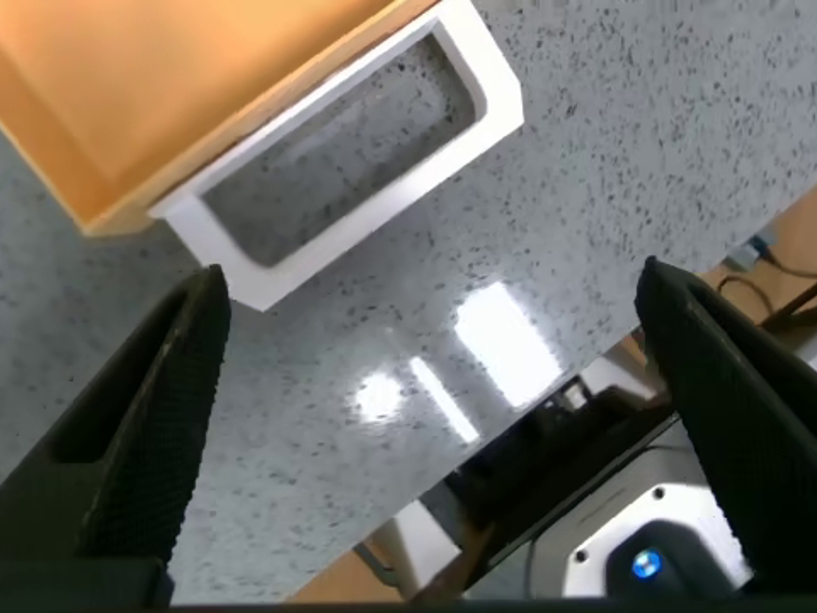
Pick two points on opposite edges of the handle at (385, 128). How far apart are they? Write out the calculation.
True span ≈ 14.5 cm
Edge pixels: (201, 263), (497, 48)
Apparent span = sqrt((497 - 201)^2 + (263 - 48)^2) = 366 px
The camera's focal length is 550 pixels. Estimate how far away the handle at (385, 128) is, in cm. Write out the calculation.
Distance = focal length * true span / apparent span = 550 * 14.5 / 366 = 21.8 cm
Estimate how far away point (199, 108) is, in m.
0.238
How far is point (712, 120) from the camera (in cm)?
27.0
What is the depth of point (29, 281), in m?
0.238
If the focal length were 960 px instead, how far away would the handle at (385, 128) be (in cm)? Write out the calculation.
Distance = focal length * true span / apparent span = 960 * 14.5 / 366 = 38.0 cm
